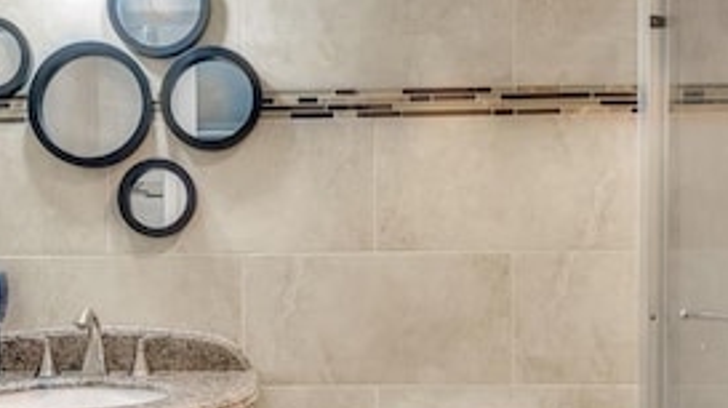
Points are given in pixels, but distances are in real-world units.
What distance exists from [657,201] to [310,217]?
78 centimetres

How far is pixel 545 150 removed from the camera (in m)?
1.84

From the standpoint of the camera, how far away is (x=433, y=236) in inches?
70.2

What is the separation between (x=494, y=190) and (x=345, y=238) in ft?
1.17

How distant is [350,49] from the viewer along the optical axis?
178 cm

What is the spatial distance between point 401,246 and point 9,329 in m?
0.92

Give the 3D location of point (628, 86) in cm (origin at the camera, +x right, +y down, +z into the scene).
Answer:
(58, -26, 188)

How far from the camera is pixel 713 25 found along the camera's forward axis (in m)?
1.72

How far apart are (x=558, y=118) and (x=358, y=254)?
21.7 inches

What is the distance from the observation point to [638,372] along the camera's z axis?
1.85 m

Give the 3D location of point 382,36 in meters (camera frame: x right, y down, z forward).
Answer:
(0.03, -0.38, 1.80)

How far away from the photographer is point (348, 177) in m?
1.76

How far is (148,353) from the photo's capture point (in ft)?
5.41

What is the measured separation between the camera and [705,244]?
173 cm

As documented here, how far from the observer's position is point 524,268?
1.82 metres

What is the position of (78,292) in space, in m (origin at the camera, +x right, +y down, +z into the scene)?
(-0.66, 0.20, 1.65)

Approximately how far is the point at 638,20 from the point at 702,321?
0.69m

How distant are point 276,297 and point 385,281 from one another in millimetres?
252
